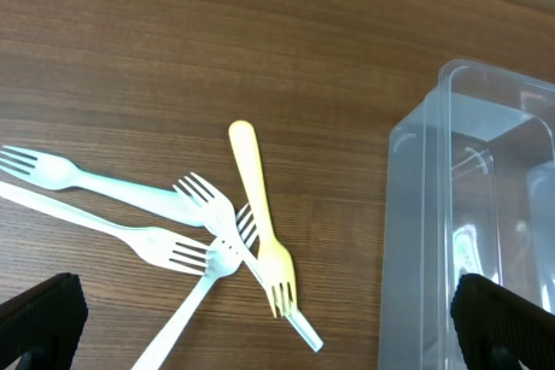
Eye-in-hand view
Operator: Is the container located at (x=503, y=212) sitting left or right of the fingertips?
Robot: I'm going with right.
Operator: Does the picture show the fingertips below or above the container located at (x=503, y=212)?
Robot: In the picture, the fingertips are below the container located at (x=503, y=212).
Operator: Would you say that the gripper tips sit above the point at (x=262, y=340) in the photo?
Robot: Yes.
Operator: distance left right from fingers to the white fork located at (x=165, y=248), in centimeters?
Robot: Approximately 7.9 centimeters to the left.
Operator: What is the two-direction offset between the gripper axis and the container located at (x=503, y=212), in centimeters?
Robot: You'd move 22.0 centimeters to the right and 14.0 centimeters down.
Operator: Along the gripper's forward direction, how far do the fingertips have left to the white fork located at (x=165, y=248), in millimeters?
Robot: 160 millimeters from the fingertips.
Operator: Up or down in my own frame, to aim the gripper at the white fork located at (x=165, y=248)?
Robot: The gripper should go down.
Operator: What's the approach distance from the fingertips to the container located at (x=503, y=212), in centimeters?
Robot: 23.7 centimeters from the fingertips.
